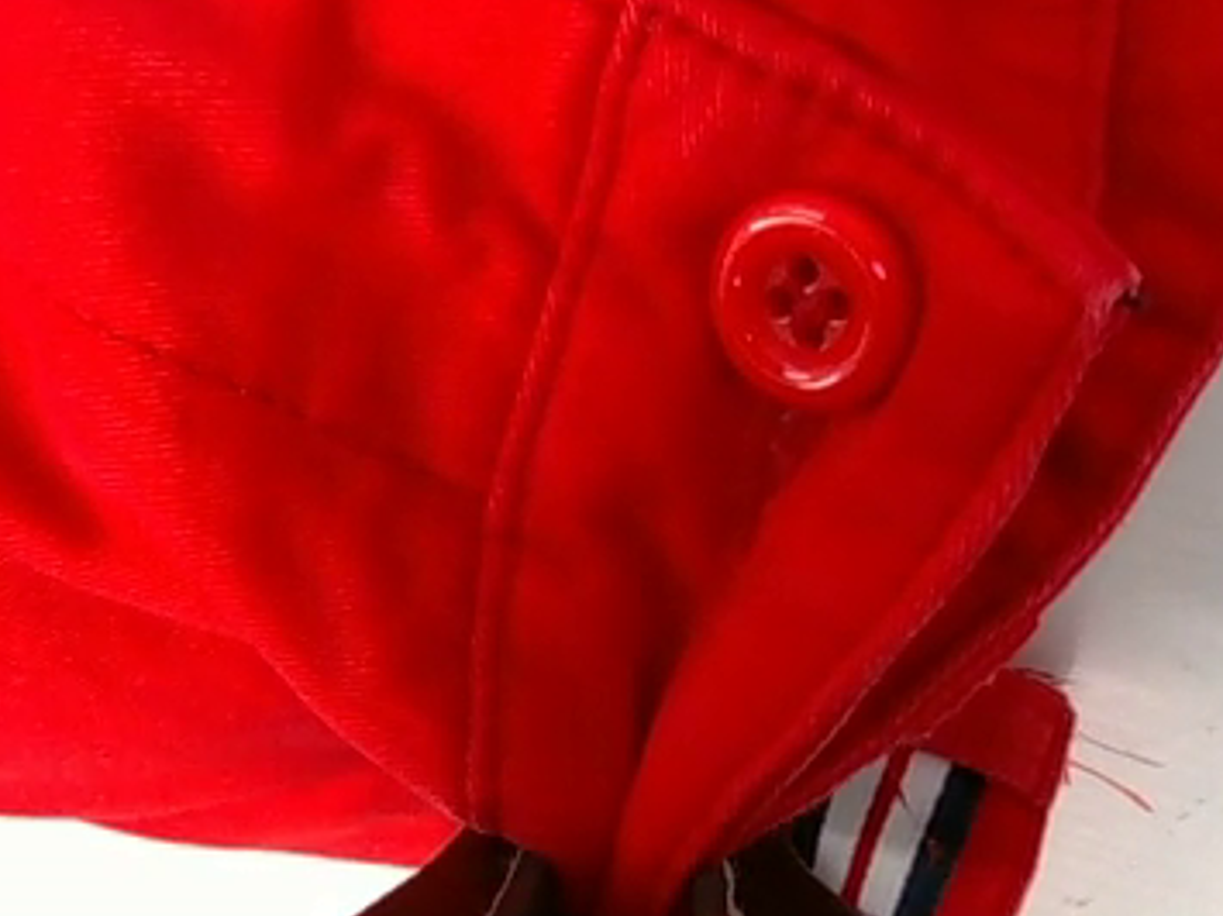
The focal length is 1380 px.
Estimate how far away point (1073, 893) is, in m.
0.185
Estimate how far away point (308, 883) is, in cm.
23.4
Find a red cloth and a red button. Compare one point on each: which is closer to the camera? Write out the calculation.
Red cloth: at (170, 404), depth ≈ 13.7 cm
Red button: at (814, 308), depth ≈ 11.4 cm
Compare the depths: 11.4 < 13.7
Answer: red button
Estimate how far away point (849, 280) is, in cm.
11.3
